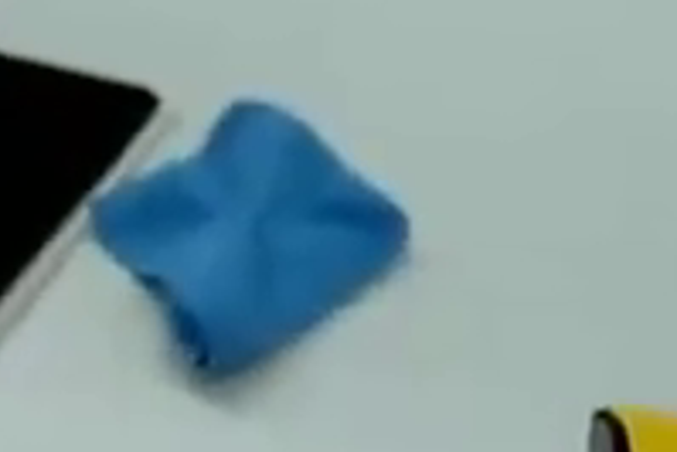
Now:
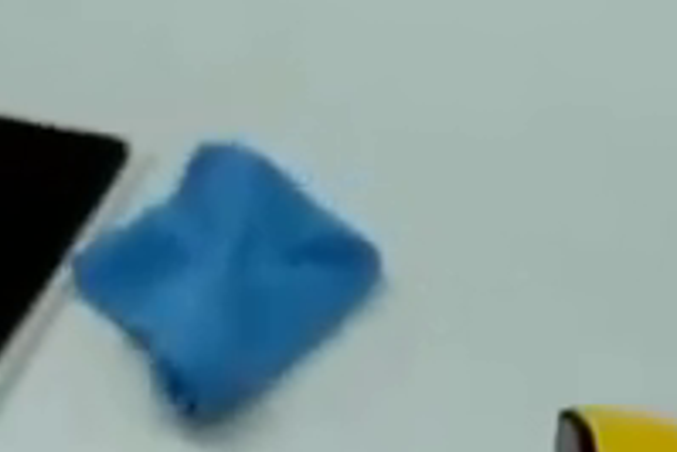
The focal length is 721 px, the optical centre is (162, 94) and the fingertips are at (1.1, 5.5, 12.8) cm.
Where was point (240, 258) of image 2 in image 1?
[265, 219]
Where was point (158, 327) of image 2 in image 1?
[175, 277]
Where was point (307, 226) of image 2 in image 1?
[336, 185]
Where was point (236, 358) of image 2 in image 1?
[253, 315]
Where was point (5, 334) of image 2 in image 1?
[14, 273]
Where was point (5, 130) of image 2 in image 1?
[33, 74]
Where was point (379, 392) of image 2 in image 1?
[398, 363]
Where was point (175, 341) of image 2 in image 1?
[191, 291]
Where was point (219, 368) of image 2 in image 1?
[235, 323]
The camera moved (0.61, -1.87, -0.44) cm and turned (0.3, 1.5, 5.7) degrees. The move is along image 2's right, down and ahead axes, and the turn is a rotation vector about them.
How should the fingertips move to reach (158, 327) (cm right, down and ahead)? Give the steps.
In image 1: (175, 277)
Lens distortion: too large to triangulate
Estimated depth ≈ 23.4 cm
Right of the camera ≈ -0.2 cm
Down from the camera ≈ 7.9 cm
Offset = (right, down, depth) - fingertips = (-0.2, 7.9, 23.4) - (1.1, 5.5, 12.8) = (-1.3, 2.4, 10.6) cm
Between the fingers? no
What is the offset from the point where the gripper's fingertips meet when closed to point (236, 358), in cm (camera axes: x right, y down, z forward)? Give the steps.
In image 1: (253, 315)
Lens distortion: too large to triangulate
Estimated depth ≈ 21.9 cm
Right of the camera ≈ 2.3 cm
Down from the camera ≈ 8.5 cm
Offset = (right, down, depth) - fingertips = (2.3, 8.5, 21.9) - (1.1, 5.5, 12.8) = (1.2, 3.0, 9.1) cm
Between the fingers? no
